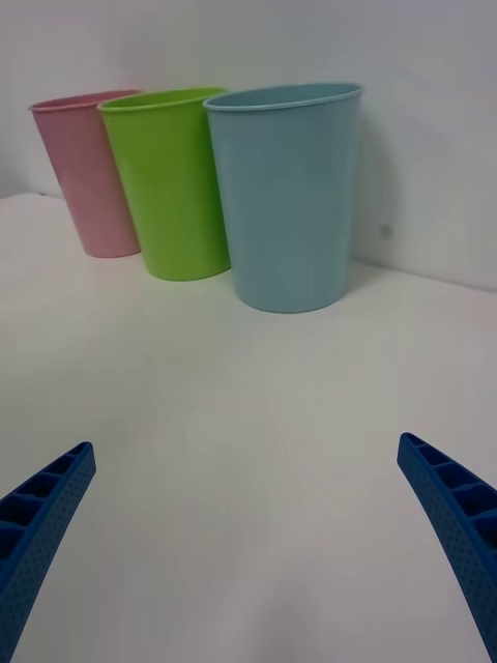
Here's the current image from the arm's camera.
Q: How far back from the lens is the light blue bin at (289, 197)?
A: 40.4 cm
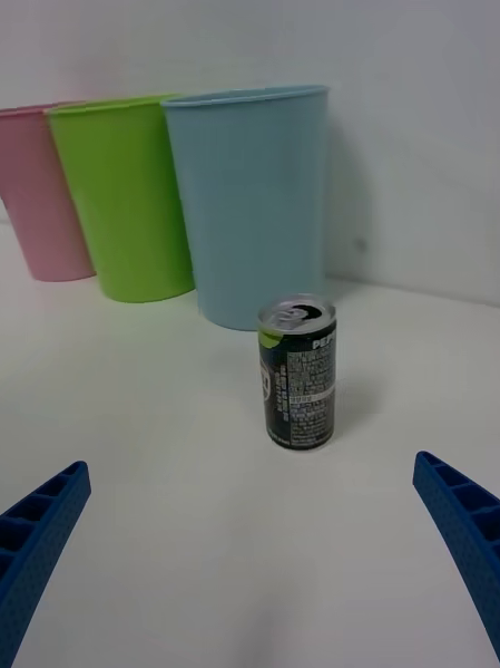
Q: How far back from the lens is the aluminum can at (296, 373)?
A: 28.1 cm
